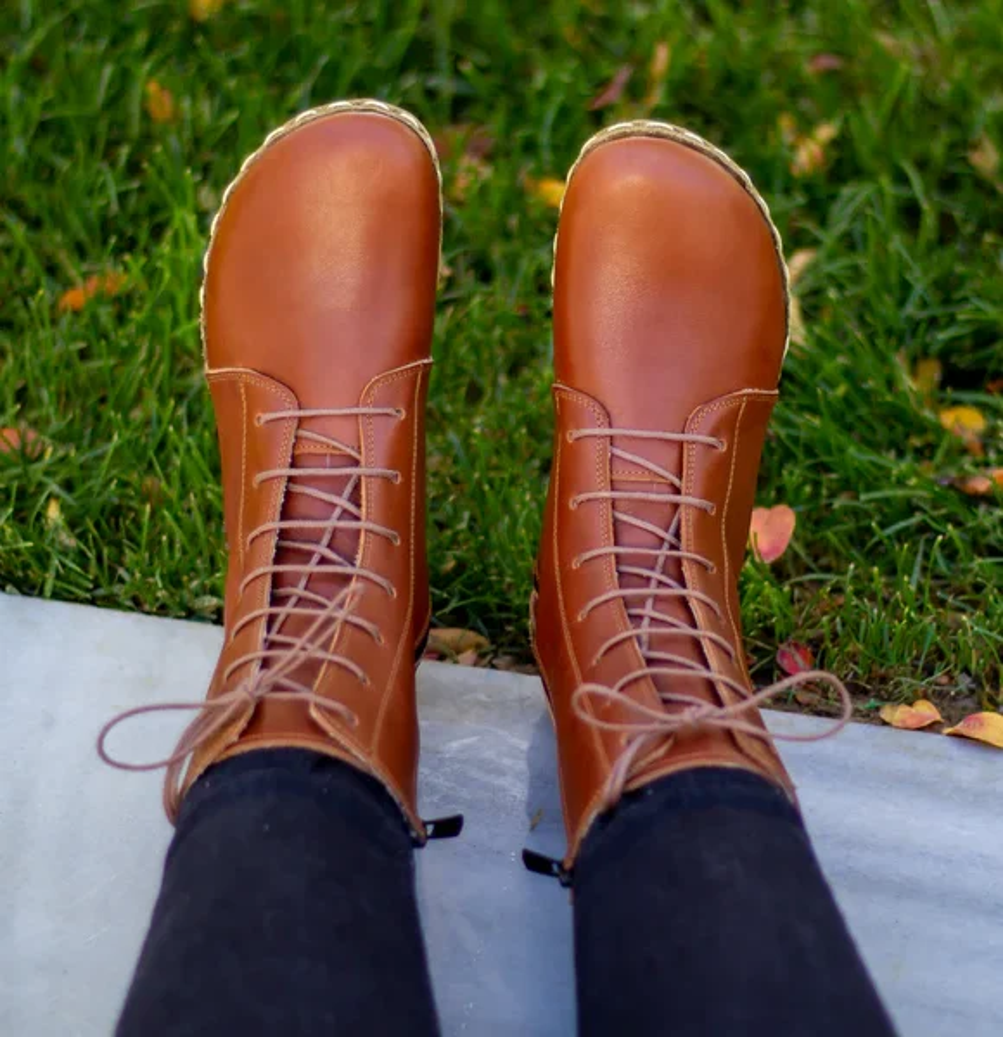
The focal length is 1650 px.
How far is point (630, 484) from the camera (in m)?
0.692
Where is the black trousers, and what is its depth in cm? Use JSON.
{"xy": [357, 937], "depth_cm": 55.3}
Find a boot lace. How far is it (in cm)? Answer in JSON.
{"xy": [287, 604], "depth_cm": 65.1}
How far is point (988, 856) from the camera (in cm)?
69.1
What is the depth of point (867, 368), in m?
0.789
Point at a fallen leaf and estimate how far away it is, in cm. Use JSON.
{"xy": [658, 75], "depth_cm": 89.3}
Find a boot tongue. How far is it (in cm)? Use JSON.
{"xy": [315, 534], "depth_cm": 67.6}
